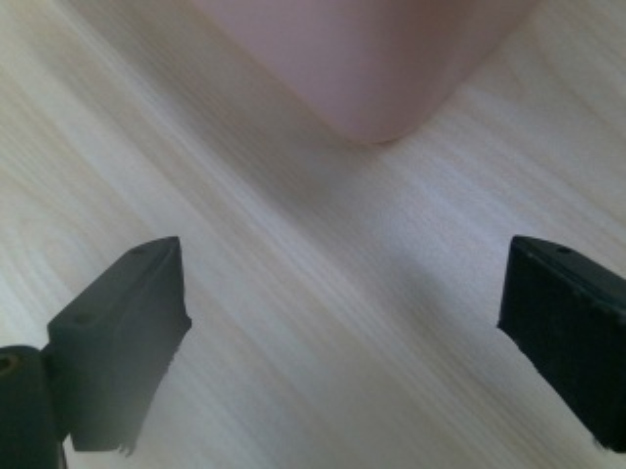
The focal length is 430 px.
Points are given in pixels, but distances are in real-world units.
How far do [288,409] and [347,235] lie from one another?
6.6 cm

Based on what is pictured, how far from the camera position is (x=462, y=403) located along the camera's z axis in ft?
0.47

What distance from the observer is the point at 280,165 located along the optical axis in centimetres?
15.9

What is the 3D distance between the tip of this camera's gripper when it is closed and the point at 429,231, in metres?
0.05

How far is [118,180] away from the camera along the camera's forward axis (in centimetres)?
16.7

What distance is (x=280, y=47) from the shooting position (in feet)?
0.54

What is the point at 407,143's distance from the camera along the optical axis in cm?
15.4

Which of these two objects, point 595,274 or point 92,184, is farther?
point 92,184

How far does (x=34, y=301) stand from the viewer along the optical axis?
16.6cm

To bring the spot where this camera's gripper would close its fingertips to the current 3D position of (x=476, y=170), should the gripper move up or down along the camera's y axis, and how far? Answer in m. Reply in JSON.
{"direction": "up", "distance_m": 0.029}

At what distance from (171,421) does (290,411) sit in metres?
0.04

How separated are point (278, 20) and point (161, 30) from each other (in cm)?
4.8

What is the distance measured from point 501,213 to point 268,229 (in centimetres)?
8.2

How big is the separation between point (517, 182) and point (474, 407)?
78 mm

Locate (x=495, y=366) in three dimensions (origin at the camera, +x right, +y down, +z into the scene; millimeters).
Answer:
(62, 45, 145)

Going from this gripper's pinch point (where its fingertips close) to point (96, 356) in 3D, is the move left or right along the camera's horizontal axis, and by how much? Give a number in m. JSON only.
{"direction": "left", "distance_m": 0.040}

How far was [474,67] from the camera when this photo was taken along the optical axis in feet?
0.50

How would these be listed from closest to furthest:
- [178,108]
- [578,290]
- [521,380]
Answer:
[578,290] < [521,380] < [178,108]

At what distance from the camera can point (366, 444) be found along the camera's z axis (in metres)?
0.15

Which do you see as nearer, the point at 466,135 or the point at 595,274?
the point at 595,274

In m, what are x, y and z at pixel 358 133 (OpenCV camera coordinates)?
(0.017, -0.037, 0.157)

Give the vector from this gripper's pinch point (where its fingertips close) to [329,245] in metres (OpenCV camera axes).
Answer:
(-0.001, -0.003, 0.042)

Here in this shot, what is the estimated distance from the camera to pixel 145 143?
0.548 feet

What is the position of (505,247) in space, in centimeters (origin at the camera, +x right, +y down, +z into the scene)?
(6.6, 0.4, 14.8)

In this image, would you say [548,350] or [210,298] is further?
[210,298]

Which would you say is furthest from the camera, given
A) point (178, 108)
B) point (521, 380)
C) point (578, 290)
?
point (178, 108)
